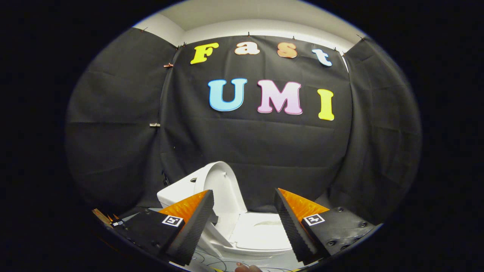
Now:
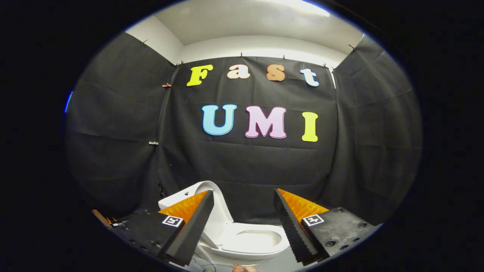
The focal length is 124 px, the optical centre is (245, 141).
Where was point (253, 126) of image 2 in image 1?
[266, 101]
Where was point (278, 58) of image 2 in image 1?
[287, 38]
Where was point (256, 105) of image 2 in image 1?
[268, 79]
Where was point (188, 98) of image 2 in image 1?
[192, 75]
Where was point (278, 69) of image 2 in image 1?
[290, 47]
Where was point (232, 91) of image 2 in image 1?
[241, 67]
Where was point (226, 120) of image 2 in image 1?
[235, 94]
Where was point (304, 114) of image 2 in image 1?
[319, 91]
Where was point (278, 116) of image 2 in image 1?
[292, 91]
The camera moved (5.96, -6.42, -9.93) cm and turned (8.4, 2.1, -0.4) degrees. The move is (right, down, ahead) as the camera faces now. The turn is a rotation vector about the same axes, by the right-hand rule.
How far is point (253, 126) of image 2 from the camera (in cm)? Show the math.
Same point in image 1: (266, 101)
Lens distortion: too large to triangulate
Estimated depth ≈ 101.1 cm
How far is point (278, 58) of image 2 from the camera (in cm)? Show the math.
Same point in image 1: (287, 38)
Lens distortion: too large to triangulate
Estimated depth ≈ 115.8 cm
